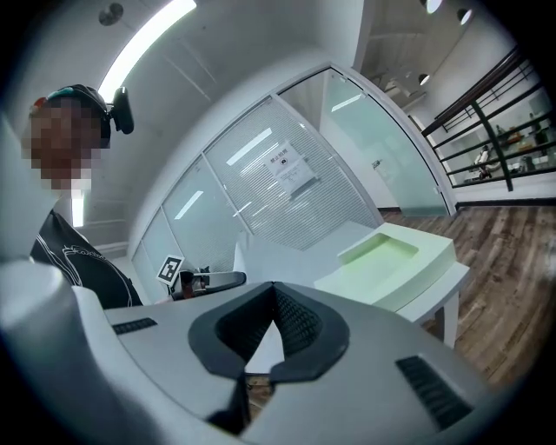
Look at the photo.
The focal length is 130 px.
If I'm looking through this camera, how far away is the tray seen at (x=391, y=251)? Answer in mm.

357 mm

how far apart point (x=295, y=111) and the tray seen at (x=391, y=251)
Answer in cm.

151 cm

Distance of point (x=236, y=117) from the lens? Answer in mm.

1311 mm

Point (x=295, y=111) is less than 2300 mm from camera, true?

Yes

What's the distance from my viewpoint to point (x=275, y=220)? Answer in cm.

129 cm

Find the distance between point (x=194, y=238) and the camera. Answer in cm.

156 cm

